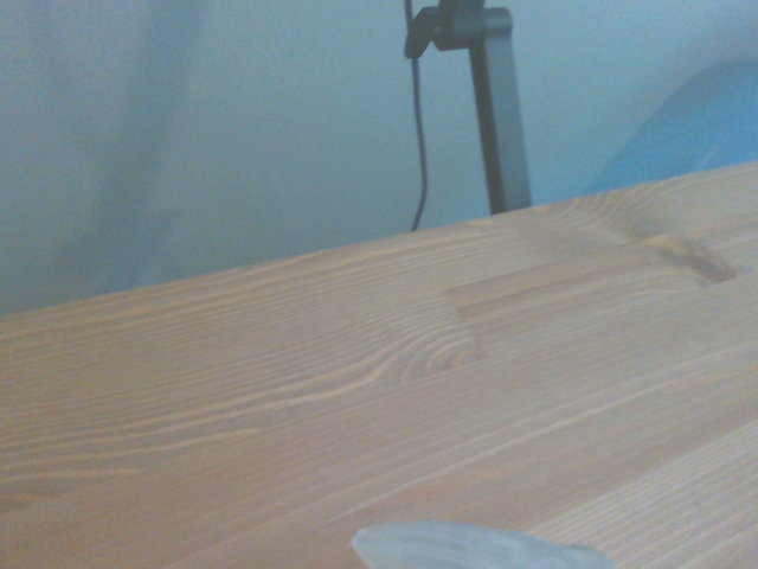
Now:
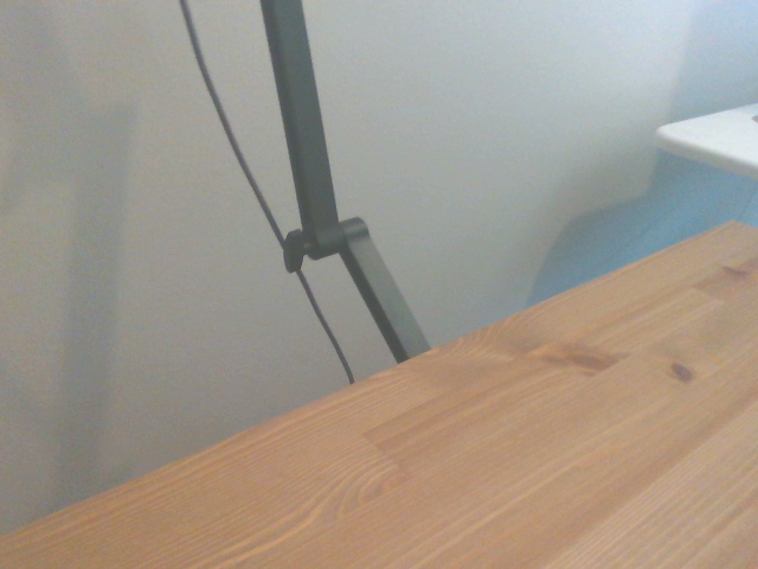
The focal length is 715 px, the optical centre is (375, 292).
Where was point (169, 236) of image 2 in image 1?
out of view
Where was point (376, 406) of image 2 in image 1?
[464, 260]
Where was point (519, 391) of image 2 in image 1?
[622, 285]
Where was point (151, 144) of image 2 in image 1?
out of view
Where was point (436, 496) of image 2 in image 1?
[507, 385]
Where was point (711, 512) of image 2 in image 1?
out of view
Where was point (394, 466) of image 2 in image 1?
[471, 339]
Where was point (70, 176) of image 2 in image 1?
out of view
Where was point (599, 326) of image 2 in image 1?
[729, 226]
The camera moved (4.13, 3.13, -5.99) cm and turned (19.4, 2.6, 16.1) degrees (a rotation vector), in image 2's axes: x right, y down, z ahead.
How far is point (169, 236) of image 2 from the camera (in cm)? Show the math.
In image 1: out of view, so can't triangulate
Depth by eye ≈ 64.8 cm
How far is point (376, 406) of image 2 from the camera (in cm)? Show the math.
In image 1: (464, 260)
Lens distortion: small
With the camera's turn undone = (464, 260) rotated by (-19.4, -2.6, -16.1) degrees = (456, 484)
Parallax in x = 456 − 376 = 80 px
Pixels from centre = 456 − 375 = 81 px
Depth = (focal length × move right − pixels from centre × move ahead) / parallax = (715 × 4.13 − 81 × (-5.99)) / 80 = (2952.95 − (-485.19)) / 80 = 3438.14 / 80 = 43.0 cm
